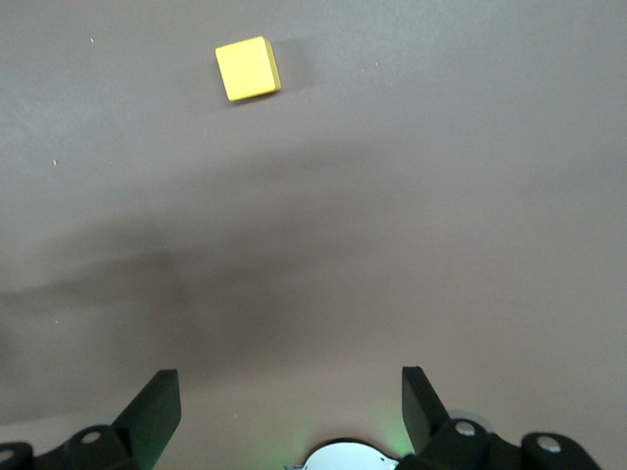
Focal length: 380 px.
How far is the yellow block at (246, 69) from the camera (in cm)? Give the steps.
Physical span ≈ 5.5 cm
Endpoints: (221, 76), (274, 62)
Span in the image = √((274 − 221)² + (76 − 62)²) = 55 px
Depth = focal length × physical span / span in the image = 380 × 5.5 / 55 = 38.0 cm
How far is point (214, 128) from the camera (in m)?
0.44
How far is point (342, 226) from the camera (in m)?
0.47
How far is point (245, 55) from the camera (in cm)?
36.9
